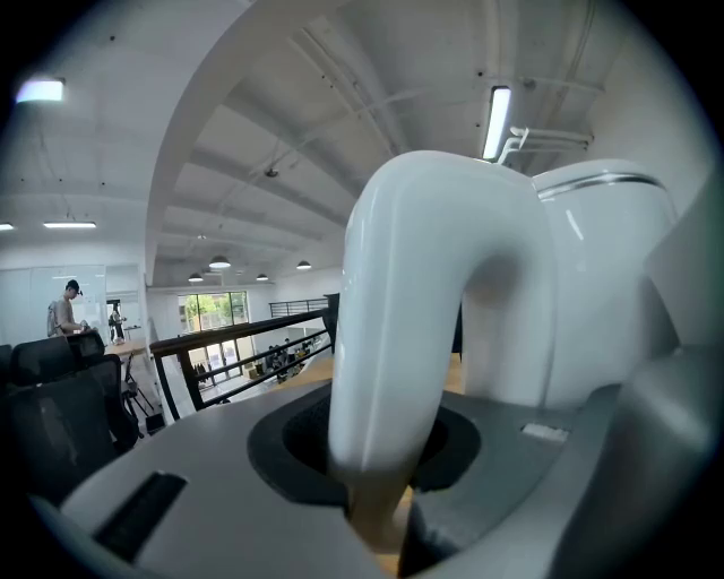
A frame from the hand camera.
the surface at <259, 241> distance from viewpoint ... 5596 mm
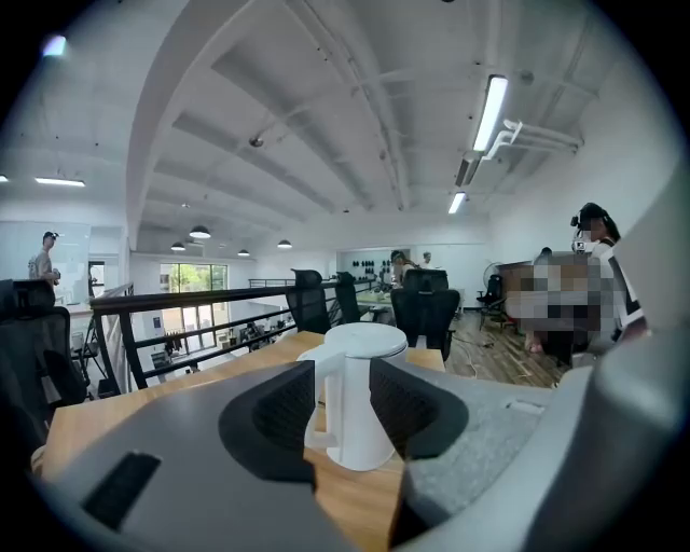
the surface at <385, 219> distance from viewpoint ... 5425 mm
